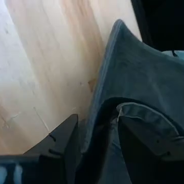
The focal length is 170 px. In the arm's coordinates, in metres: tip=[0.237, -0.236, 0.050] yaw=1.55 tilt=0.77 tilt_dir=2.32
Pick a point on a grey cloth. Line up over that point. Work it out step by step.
Grey cloth: pixel (156, 87)
Going straight down, the gripper lands at: (95, 122)
Gap right in the picture: about 0.090 m
Gap up in the picture: about 0.036 m
Picture right, in the arm's axes = (cos(yaw), sin(yaw)) = (cos(1.55), sin(1.55)) = (0.021, 1.000)
Picture up, in the arm's axes = (-sin(yaw), cos(yaw)) = (-1.000, 0.021)
Move = gap right * picture right + gap up * picture up = 0.090 * (0.021, 1.000) + 0.036 * (-1.000, 0.021) = (-0.034, 0.091) m
New position = tip + move = (0.237, -0.236) + (-0.034, 0.091) = (0.203, -0.145) m
Length of the move = sqrt((-0.034)^2 + 0.091^2) = 0.097 m
Already lined up (within 0.02 m)? 0.097 >= 0.02, so no
